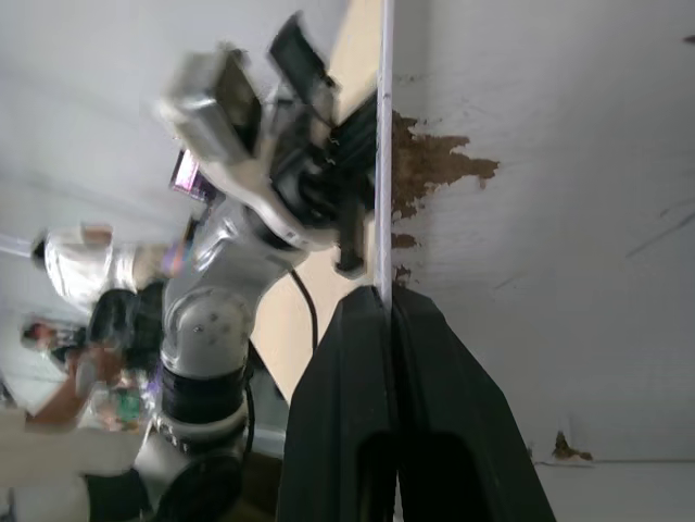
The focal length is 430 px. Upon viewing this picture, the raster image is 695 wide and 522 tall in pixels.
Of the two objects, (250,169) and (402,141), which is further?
(250,169)

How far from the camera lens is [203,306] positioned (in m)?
0.261

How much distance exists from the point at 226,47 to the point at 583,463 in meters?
0.196

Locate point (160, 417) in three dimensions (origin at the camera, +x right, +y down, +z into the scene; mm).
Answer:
(-124, 107, 290)

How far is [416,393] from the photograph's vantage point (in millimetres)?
65

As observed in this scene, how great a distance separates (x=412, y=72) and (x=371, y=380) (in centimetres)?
8.3

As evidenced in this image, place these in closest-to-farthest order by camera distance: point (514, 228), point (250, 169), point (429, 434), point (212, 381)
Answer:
1. point (429, 434)
2. point (514, 228)
3. point (250, 169)
4. point (212, 381)

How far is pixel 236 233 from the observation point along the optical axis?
248 mm

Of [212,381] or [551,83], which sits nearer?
[551,83]

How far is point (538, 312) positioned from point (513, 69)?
6.5 centimetres

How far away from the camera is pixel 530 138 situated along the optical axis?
111 mm

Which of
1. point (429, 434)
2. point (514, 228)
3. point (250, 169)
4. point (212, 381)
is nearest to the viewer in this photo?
point (429, 434)

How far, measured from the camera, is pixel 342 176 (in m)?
0.213

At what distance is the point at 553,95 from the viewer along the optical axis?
0.367 ft

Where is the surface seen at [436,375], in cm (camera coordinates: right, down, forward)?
(1.5, 1.8, 6.7)

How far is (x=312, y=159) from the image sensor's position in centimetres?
20.2

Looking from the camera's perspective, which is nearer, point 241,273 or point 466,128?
point 466,128

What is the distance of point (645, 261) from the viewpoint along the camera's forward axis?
108mm

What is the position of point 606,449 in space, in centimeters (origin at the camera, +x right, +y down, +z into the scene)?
(6.7, 4.8, 10.8)

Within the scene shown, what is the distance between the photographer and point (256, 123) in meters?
0.205

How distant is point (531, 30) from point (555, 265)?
64mm

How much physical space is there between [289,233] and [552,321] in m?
0.140

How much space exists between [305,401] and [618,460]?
0.302 ft
